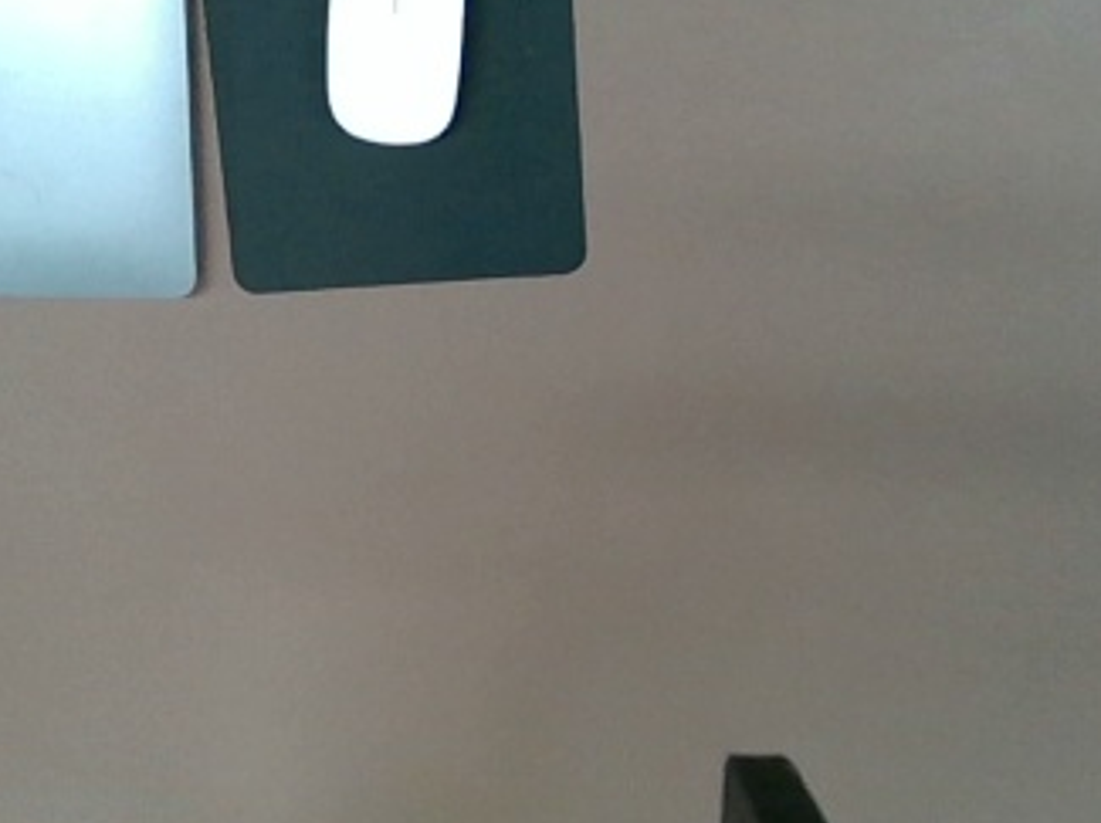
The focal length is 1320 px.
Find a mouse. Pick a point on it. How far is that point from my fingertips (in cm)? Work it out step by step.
Where the fingertips would meet: pixel (334, 822), depth: about 16.4 cm
Mouse: pixel (398, 11), depth: about 57.2 cm
Ahead = object depth - fingertip depth = 57.2 - 16.4 = 40.8 cm
Right of the fingertips: about 0.2 cm
Down from the fingertips: about -19.9 cm
Total distance = sqrt(ahead^2 + right^2 + down^2) = sqrt(40.8^2 + 0.2^2 + (-19.9)^2) = 45.4 cm
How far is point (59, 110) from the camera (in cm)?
59.4
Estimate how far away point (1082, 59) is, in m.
0.568
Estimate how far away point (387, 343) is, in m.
0.618
